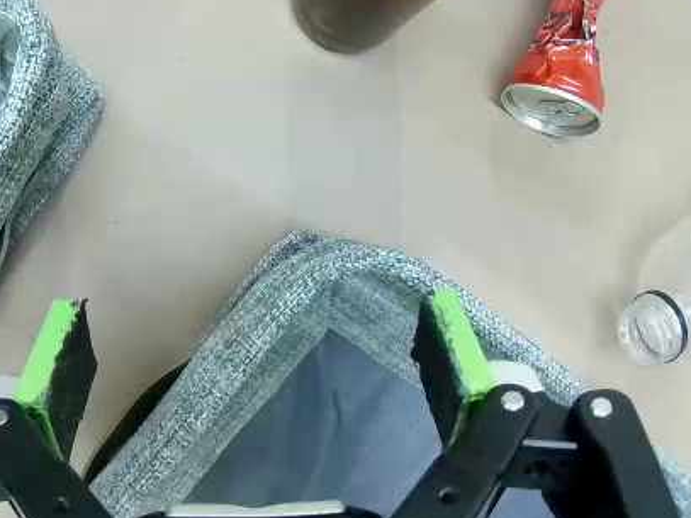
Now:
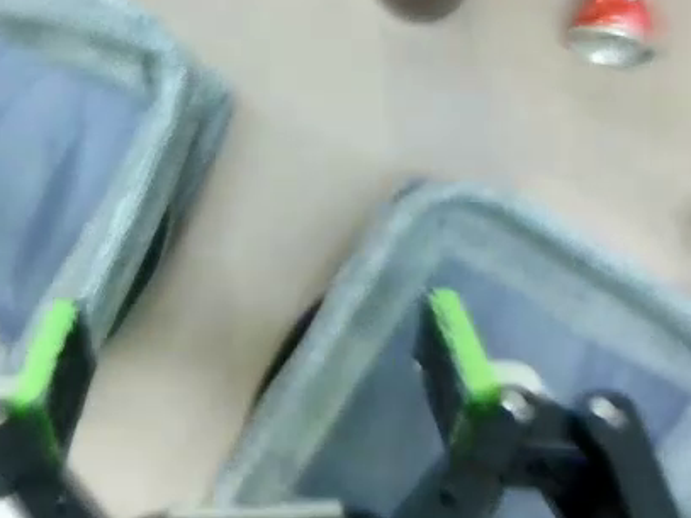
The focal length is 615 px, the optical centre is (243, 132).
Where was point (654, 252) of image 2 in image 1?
[563, 343]
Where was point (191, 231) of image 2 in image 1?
[30, 258]
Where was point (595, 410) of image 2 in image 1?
on the gripper
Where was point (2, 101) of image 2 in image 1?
out of view
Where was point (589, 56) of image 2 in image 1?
[523, 120]
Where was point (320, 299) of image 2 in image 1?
[176, 360]
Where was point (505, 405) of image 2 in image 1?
on the gripper
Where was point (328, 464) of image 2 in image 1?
out of view
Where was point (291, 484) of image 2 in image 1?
out of view
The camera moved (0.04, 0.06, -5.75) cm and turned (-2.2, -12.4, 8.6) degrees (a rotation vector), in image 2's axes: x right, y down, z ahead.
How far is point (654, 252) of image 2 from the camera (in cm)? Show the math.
Match in image 1: (563, 343)
Lens distortion: too large to triangulate
Depth ≈ 30.2 cm
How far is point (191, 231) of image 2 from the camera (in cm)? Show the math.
Match in image 1: (30, 258)
Lens distortion: too large to triangulate
Depth ≈ 32.9 cm
